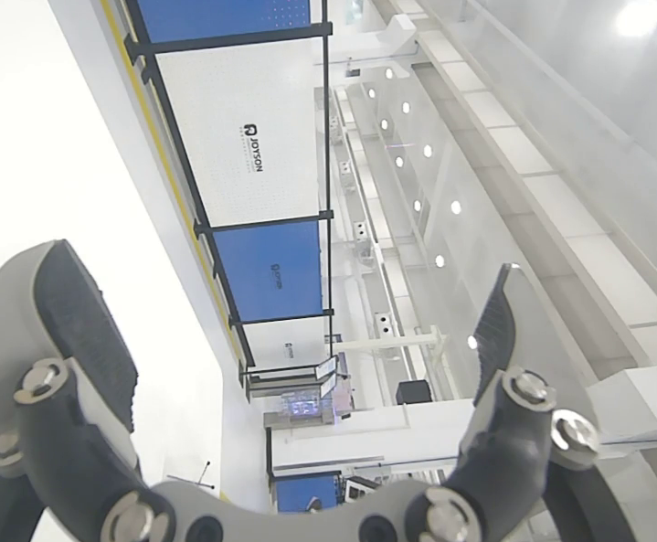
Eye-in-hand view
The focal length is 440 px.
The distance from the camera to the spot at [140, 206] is 1.8 ft.
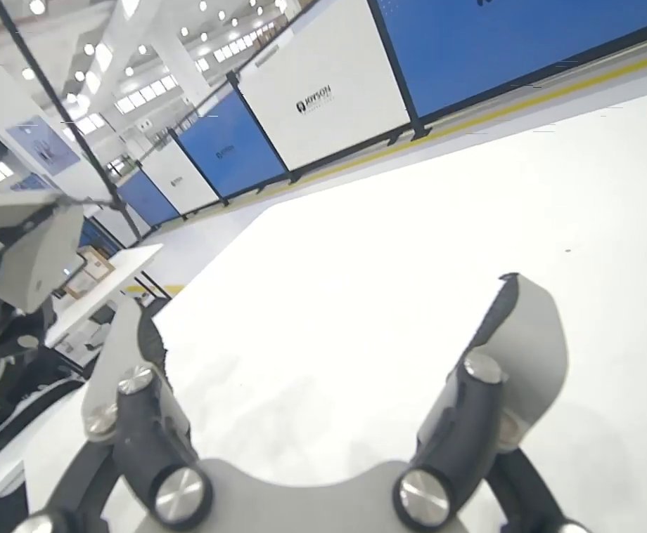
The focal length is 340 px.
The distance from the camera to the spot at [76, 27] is 15.8 ft.
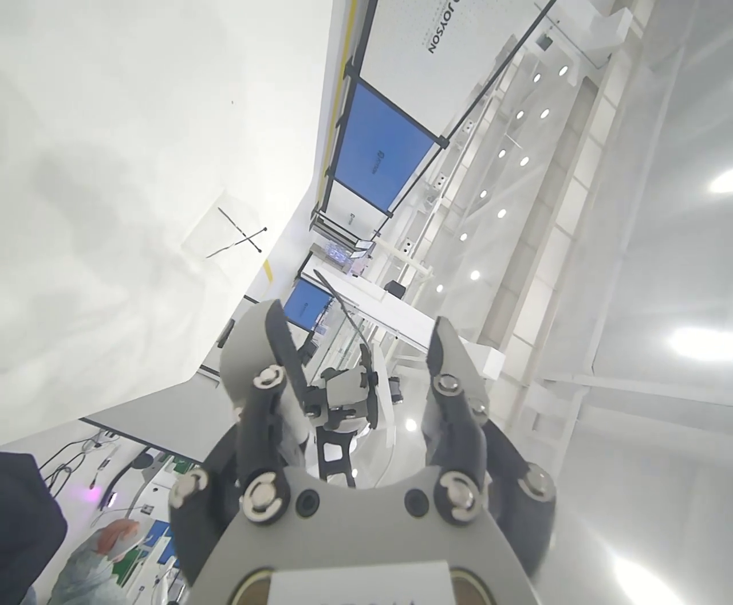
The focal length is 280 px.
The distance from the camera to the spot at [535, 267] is 13.0 ft.
